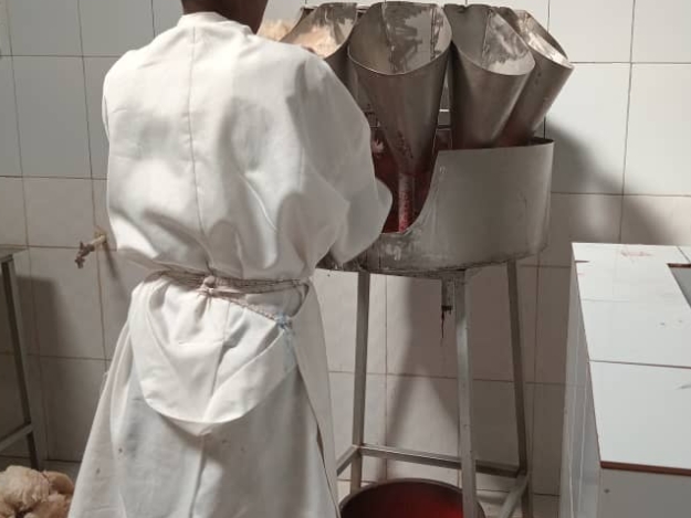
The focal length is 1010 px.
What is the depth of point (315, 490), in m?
1.717
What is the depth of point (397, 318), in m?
2.713
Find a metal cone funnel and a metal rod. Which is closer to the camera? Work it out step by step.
Metal cone funnel: at (404, 82), depth ≈ 186.8 cm
Metal rod: at (467, 464), depth ≈ 221.1 cm
Depths: 186.8 < 221.1
Closer to the camera: metal cone funnel
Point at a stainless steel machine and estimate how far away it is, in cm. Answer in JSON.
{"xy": [452, 214], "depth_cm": 199.2}
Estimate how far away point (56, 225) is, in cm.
283.5
